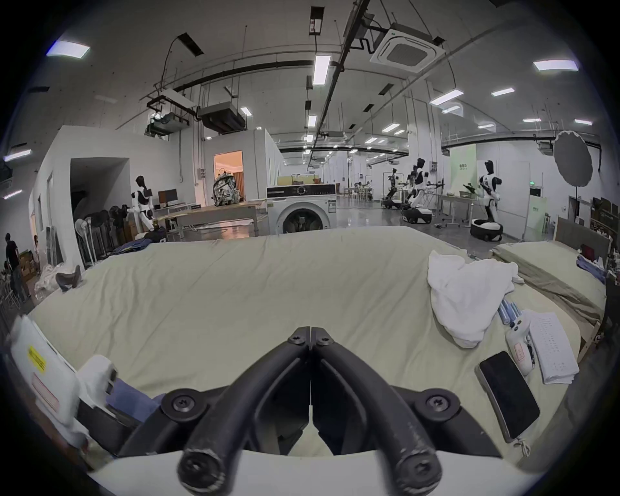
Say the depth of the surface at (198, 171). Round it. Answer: 524 cm
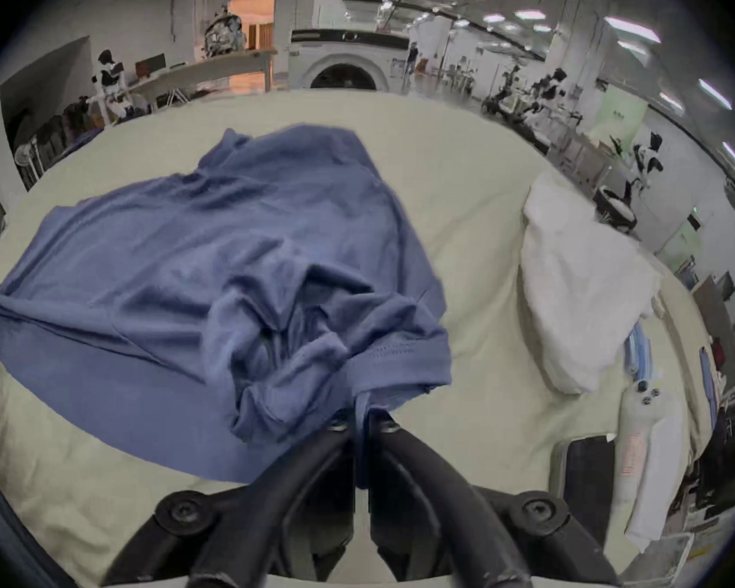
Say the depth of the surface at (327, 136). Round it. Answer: 24 cm
